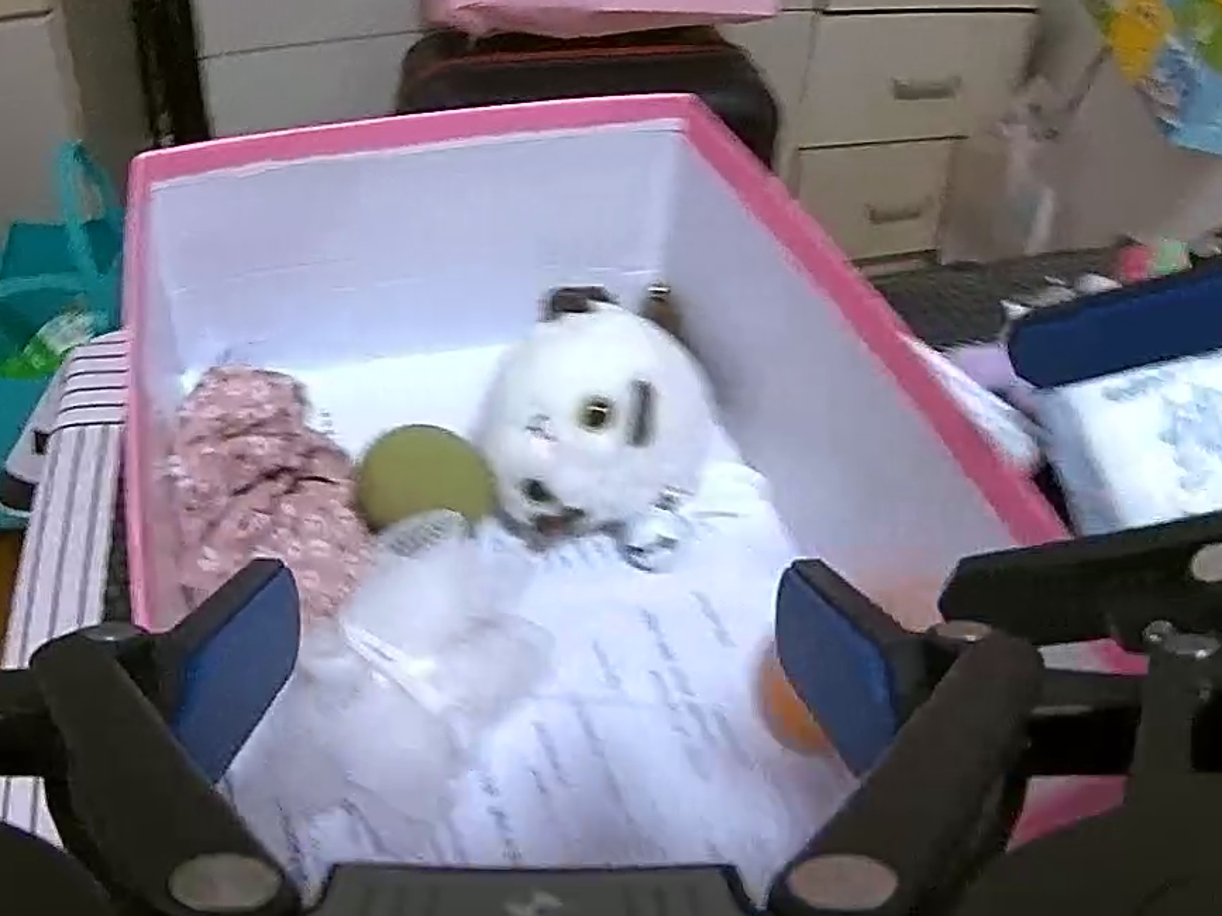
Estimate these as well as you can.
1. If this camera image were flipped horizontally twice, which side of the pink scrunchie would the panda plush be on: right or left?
right
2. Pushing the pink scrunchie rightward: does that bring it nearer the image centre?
yes
